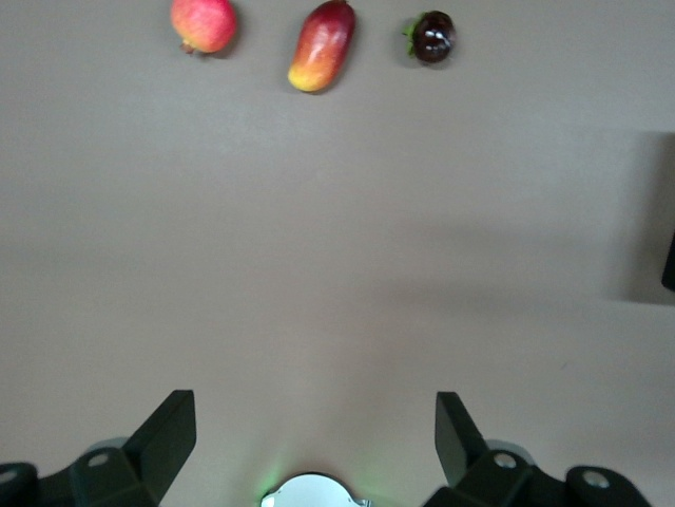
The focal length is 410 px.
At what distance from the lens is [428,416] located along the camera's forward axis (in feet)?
2.255

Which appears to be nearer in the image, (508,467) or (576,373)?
(508,467)

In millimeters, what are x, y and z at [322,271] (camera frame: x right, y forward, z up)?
(-29, 644, -22)

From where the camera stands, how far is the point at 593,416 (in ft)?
2.205

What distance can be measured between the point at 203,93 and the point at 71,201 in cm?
27.5

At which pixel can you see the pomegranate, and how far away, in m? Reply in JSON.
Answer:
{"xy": [206, 23], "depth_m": 0.518}

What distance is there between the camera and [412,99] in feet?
1.906

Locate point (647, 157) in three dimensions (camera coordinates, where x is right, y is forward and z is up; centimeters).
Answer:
(43.8, 58.0, 14.3)

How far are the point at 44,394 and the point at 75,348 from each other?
11.6 centimetres

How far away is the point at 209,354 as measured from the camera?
68.7 cm

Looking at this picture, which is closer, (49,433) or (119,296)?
(119,296)

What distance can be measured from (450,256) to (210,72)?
0.447 meters

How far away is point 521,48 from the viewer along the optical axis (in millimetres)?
558

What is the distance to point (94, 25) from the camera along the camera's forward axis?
58.4 centimetres

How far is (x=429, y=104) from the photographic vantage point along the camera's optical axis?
1.907ft

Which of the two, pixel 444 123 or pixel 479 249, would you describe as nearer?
pixel 444 123

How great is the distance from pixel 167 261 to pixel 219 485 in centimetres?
42.4

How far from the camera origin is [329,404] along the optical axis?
694 millimetres
